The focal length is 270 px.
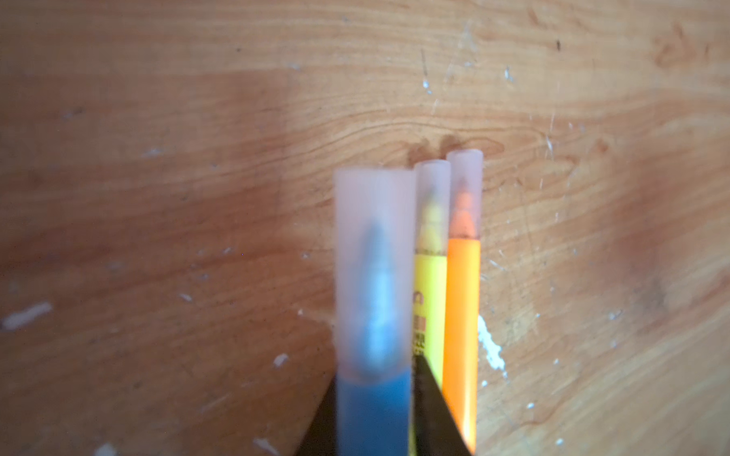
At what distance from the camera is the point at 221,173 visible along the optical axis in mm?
95

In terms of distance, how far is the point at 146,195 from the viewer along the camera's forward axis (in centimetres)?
8.8

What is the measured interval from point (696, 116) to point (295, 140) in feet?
0.998

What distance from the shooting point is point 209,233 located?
0.093m

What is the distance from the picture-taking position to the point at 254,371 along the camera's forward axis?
0.096 metres

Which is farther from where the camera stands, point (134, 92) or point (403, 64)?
point (403, 64)

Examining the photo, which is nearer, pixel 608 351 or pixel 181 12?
pixel 181 12

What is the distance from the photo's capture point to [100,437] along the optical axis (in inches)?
3.29

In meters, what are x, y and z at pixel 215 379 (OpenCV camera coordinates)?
(-0.048, 0.046, 0.093)

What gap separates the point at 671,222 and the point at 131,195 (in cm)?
29.9

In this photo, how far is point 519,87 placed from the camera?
0.456ft

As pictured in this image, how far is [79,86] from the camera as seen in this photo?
8.4 centimetres

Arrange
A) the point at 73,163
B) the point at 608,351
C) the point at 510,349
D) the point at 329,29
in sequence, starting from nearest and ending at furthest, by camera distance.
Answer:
the point at 73,163 < the point at 329,29 < the point at 510,349 < the point at 608,351

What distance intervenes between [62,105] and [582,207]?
22.5cm

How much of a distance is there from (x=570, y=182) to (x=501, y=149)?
51 millimetres

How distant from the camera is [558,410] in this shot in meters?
0.138

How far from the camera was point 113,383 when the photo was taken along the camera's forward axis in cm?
8.5

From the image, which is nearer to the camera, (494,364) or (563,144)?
(494,364)

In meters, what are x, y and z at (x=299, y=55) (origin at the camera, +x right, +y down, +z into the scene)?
(-0.025, -0.063, 0.104)

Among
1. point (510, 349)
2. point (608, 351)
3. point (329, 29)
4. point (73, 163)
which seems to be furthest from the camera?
point (608, 351)

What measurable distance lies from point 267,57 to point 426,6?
79 millimetres

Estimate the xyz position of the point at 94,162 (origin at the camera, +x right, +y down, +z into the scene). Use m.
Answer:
(-0.080, -0.018, 0.085)

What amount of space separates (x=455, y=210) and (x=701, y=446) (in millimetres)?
245
